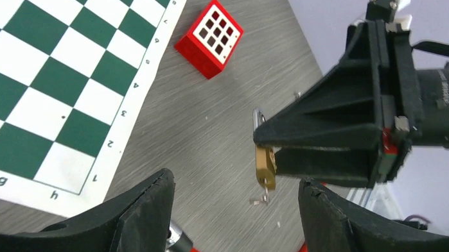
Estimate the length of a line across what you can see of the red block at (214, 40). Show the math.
True size: about 6.3 cm
Endpoints: (193, 23), (230, 54)
Size in the image = sqrt((230 - 193)^2 + (54 - 23)^2) = 48 px
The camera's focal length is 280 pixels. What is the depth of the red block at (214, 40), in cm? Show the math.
Depth = focal length * true size / size in the image = 280 * 6.3 / 48 = 36.8 cm
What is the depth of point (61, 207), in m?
0.239
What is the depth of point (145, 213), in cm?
10.2
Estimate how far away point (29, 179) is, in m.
0.227
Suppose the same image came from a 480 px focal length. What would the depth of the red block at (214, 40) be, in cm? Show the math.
Depth = focal length * true size / size in the image = 480 * 6.3 / 48 = 63.0 cm
